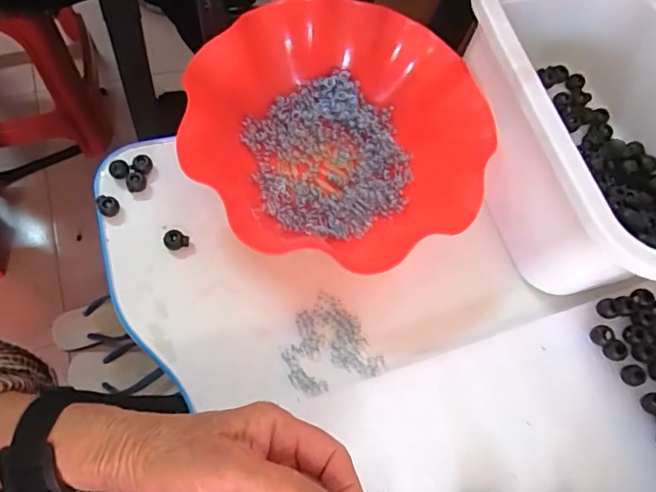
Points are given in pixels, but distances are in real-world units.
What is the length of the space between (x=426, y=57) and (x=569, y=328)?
239 millimetres

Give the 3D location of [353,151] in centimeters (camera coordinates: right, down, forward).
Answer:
(2.1, -8.0, 44.1)

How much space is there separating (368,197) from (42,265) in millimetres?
872

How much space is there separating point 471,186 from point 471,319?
0.342 feet

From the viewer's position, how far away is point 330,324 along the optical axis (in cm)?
38.3

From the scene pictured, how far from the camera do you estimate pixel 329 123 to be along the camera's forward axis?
44.2cm

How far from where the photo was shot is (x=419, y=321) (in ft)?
1.317

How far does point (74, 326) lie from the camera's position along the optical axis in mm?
958

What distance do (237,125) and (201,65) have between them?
0.186 ft

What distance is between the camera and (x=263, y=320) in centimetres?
37.5

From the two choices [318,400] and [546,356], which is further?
[546,356]

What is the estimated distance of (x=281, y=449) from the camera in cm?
27.5

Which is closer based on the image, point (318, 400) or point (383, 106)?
point (318, 400)

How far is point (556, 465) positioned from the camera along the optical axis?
14.36 inches

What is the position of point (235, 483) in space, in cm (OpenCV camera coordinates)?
(-4.6, 11.8, 24.6)

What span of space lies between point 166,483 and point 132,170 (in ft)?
0.797

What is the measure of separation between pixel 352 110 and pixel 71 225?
2.728 feet

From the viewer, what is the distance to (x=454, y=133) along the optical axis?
41.6 centimetres

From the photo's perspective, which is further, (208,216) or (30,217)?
(30,217)

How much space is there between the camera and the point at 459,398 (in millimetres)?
368

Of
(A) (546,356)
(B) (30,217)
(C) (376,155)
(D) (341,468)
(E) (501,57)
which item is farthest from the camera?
(B) (30,217)

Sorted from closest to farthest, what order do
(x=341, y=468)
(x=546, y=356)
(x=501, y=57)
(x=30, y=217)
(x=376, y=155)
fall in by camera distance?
(x=341, y=468)
(x=501, y=57)
(x=546, y=356)
(x=376, y=155)
(x=30, y=217)

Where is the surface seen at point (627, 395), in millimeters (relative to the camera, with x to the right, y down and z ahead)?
(216, 109, 390)
